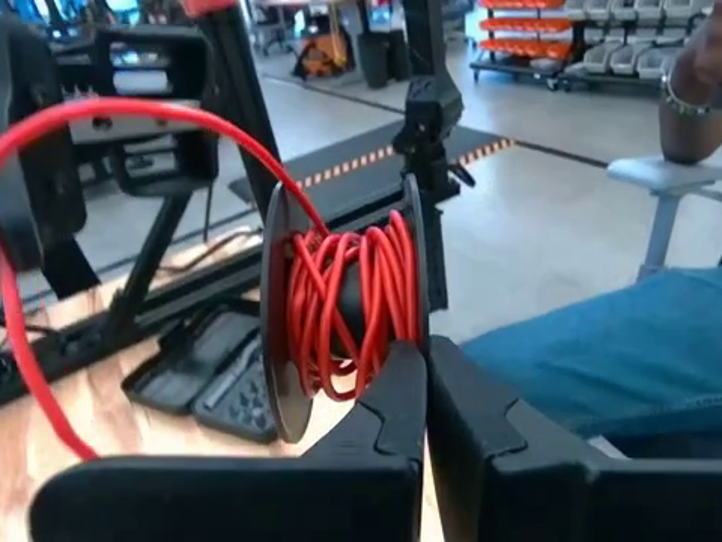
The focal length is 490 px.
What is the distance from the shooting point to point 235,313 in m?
0.584

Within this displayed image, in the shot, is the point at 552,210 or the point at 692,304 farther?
the point at 552,210

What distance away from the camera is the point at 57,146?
14.3 cm

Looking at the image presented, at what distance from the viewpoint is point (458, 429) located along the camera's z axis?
2.88 inches

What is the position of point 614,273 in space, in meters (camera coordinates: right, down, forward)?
(0.929, 0.009, 1.741)

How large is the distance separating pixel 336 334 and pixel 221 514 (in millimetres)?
86

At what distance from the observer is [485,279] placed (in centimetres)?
187.0

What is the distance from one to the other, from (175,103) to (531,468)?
0.597 ft

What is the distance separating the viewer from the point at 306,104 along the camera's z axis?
4692mm

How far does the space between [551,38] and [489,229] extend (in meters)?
2.284

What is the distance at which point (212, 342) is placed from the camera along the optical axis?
21.40 inches

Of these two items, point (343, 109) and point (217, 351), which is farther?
point (343, 109)

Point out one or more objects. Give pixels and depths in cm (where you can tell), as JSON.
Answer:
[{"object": "cord", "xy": [346, 307]}, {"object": "small black spool", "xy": [276, 316], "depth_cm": 12.0}]

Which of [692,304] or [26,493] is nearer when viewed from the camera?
[26,493]

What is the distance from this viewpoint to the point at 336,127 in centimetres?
385.9

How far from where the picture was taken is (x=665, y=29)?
3001mm

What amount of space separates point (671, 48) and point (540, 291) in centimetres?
227.3

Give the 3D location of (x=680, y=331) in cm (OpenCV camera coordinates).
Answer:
(38.3, 7.3, 56.4)
